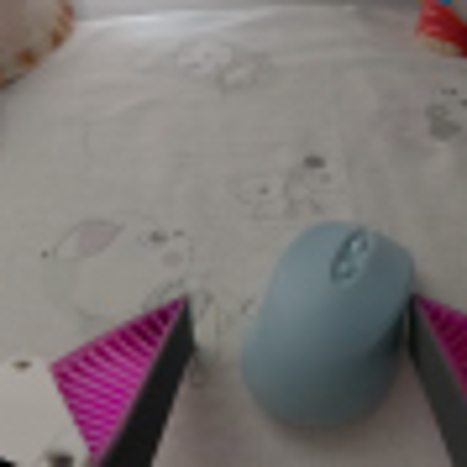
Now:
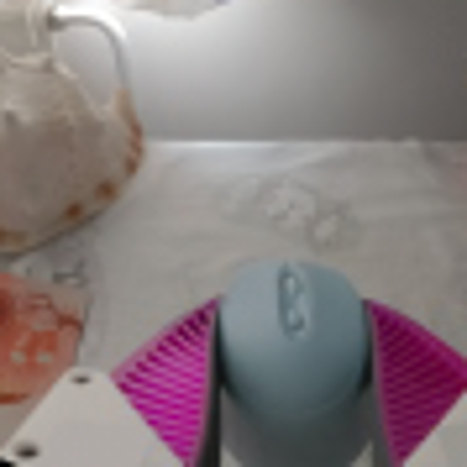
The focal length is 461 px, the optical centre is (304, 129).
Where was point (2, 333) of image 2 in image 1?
out of view
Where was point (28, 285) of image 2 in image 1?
out of view
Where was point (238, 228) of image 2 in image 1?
[147, 77]
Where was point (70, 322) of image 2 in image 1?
out of view
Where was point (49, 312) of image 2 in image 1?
out of view
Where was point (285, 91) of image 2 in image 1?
out of view
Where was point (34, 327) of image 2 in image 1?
out of view
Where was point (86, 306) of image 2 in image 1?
out of view
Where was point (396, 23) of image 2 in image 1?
out of view
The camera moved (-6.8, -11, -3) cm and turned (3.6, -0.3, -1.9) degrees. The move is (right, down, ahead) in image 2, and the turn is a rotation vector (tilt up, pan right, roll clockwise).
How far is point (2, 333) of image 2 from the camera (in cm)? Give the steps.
In image 1: out of view, so can't triangulate
Estimated depth ≈ 27.1 cm
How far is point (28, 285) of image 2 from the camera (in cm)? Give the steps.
In image 1: out of view, so can't triangulate
Estimated depth ≈ 31.3 cm
